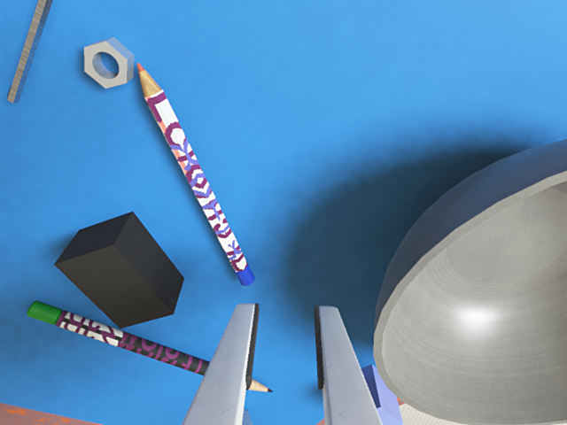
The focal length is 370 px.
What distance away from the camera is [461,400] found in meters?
0.164

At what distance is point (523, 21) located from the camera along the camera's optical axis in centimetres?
11.4

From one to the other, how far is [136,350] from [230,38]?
168 mm

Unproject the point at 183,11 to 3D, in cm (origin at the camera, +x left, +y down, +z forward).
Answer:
(3.1, -6.2, 11.2)

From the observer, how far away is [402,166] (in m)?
0.143

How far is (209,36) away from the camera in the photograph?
116 millimetres

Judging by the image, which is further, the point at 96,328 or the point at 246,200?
the point at 96,328

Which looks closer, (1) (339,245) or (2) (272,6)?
(2) (272,6)

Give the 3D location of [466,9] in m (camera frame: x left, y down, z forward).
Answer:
(-0.056, -0.062, 0.112)

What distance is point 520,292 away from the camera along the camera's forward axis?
0.178 meters

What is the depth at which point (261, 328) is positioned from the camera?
0.203 m

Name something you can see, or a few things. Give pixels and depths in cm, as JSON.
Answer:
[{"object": "pencil", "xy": [194, 173], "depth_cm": 13.8}, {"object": "nut", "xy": [101, 70], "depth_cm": 11.9}, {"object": "pen", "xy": [123, 340], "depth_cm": 19.8}, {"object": "bowl", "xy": [483, 298], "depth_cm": 18.0}, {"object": "block", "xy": [122, 271], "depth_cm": 14.6}]

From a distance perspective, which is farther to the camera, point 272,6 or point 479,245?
point 479,245

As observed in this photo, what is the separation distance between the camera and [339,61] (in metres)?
0.121

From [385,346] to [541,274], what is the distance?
0.089 metres

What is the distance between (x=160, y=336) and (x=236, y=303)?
0.174 feet

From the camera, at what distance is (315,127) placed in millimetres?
134

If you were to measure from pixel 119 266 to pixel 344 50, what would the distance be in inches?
4.53
